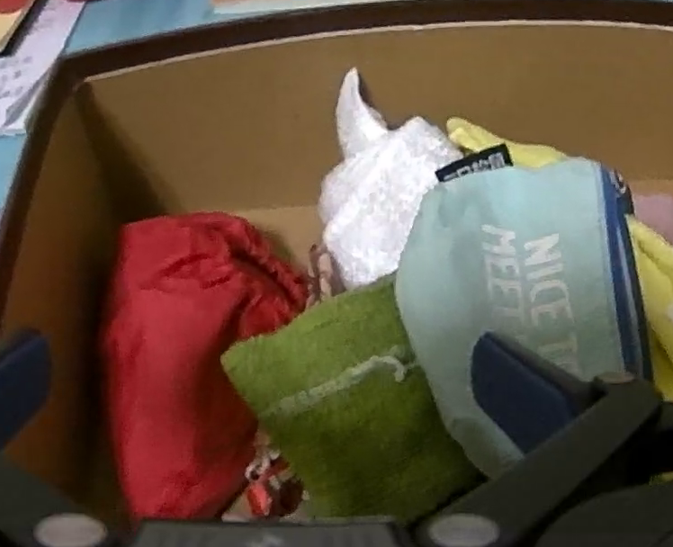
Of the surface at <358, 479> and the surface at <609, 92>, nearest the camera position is the surface at <358, 479>.
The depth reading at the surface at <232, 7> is 16.1 inches.
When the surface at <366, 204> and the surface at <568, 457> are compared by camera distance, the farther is the surface at <366, 204>.
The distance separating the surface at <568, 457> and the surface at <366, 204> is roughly 7.0 inches.
